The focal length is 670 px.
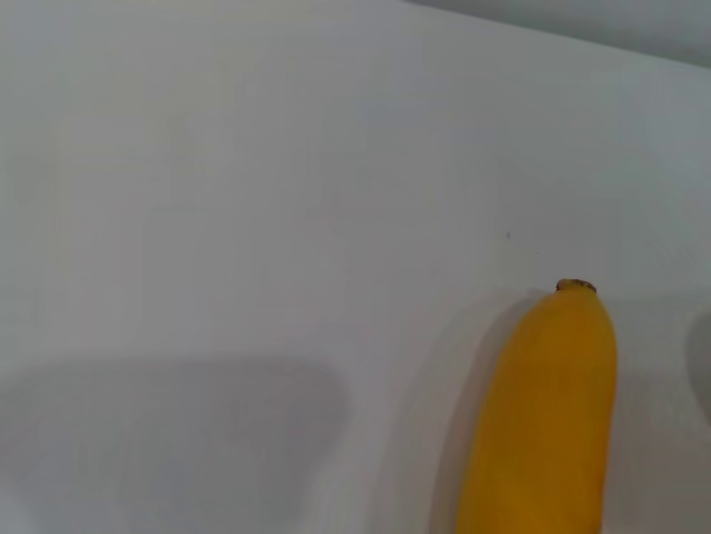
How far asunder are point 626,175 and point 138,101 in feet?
0.74

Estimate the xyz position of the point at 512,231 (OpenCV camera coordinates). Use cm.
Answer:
(6.9, -1.6, 28.6)

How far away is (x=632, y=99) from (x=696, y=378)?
0.526 ft

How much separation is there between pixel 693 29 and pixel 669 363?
0.22 metres

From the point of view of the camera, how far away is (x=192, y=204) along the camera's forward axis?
246 millimetres

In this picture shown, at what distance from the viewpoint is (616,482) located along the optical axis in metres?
0.24

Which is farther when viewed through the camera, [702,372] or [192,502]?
[702,372]

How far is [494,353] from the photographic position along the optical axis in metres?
0.25

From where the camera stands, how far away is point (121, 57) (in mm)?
273

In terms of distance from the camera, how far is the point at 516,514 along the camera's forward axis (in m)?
0.19

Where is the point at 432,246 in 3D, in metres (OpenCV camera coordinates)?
(0.034, -0.009, 0.269)

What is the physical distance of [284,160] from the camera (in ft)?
0.89

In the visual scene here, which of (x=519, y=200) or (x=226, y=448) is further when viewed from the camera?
(x=519, y=200)

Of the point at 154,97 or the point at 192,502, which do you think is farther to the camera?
the point at 154,97

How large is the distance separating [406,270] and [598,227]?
0.10m

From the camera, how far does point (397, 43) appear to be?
0.33 meters

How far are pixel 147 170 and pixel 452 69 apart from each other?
0.16 m

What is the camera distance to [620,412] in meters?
0.25

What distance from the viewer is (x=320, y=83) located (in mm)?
298

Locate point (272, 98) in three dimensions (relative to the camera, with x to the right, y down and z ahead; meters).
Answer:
(-0.032, -0.072, 0.285)

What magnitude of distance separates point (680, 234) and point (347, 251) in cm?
16.6
